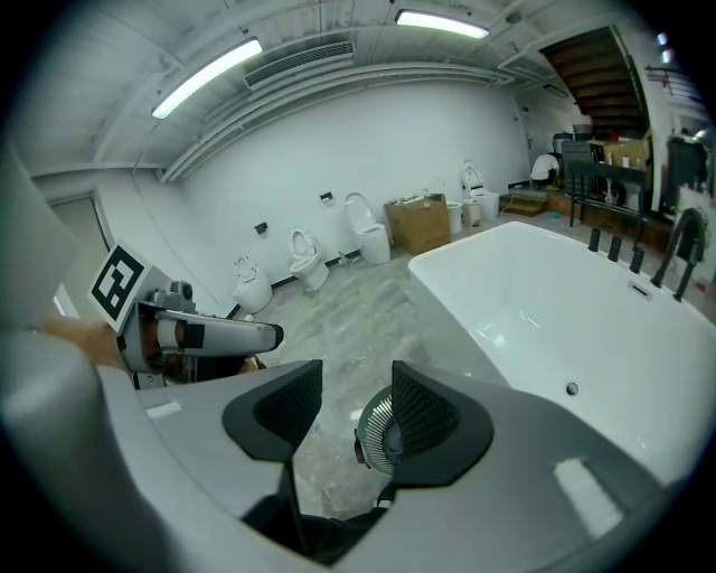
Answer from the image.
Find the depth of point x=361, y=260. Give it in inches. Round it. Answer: Around 98 inches
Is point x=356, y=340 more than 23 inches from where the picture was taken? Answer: Yes
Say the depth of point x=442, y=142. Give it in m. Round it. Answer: Around 2.07 metres
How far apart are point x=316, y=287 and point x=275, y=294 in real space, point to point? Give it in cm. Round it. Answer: Around 89 centimetres
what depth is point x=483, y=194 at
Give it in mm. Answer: Around 2167 millimetres
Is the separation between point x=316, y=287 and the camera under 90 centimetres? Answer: No
